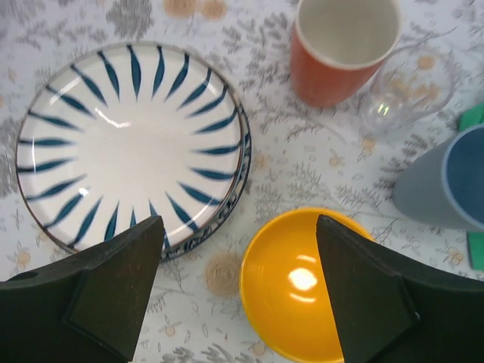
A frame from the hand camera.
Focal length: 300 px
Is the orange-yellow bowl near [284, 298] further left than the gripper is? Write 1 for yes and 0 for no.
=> 0
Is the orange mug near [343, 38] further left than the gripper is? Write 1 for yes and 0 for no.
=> 0
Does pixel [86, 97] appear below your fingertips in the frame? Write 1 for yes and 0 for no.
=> 0
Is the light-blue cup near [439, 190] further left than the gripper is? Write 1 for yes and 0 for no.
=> 0
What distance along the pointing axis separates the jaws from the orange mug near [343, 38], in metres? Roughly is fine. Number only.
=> 0.20
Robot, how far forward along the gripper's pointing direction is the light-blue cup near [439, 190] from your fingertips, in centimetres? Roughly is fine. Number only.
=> 5
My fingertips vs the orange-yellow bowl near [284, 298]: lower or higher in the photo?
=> higher
